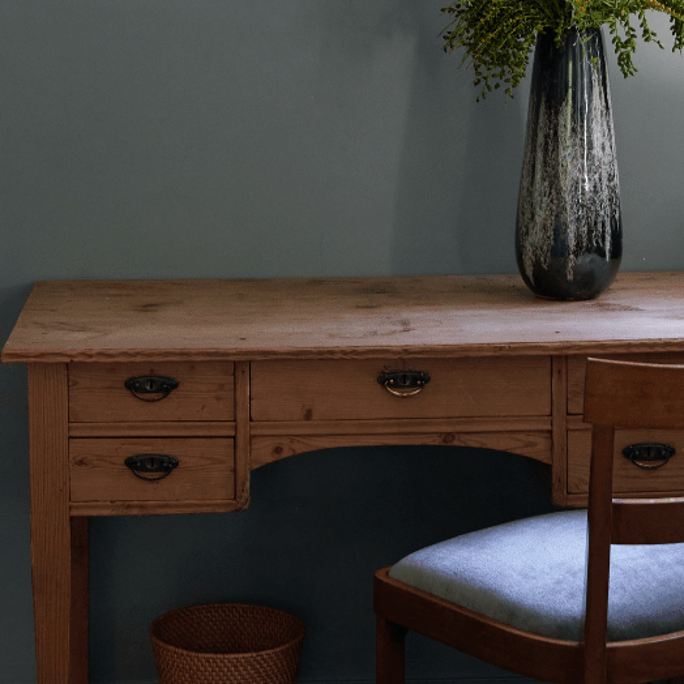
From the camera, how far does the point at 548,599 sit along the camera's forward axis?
6.22 ft

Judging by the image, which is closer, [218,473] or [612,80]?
[218,473]

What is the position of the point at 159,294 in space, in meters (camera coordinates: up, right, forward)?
(0.08, -0.31, 2.47)

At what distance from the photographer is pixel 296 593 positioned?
2.68 metres

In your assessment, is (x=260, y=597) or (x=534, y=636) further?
(x=260, y=597)

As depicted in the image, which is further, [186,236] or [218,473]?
[186,236]

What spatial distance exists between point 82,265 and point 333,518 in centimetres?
66

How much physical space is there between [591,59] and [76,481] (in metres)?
1.04

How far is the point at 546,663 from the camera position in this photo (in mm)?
1874

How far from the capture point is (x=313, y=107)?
101 inches

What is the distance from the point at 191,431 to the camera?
2146 millimetres

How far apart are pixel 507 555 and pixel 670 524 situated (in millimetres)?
303

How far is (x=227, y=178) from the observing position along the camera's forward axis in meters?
2.59

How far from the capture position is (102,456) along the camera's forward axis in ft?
7.06

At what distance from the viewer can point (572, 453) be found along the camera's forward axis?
213 centimetres

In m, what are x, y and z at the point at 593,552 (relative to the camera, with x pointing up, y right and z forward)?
(-0.27, 0.32, 1.78)

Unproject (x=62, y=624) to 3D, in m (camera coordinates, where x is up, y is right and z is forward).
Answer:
(-0.43, -0.43, 2.21)

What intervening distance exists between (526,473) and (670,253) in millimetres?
489

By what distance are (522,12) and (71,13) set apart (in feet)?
2.75

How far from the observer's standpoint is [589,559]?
1.79 metres

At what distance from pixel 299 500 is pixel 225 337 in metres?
0.60
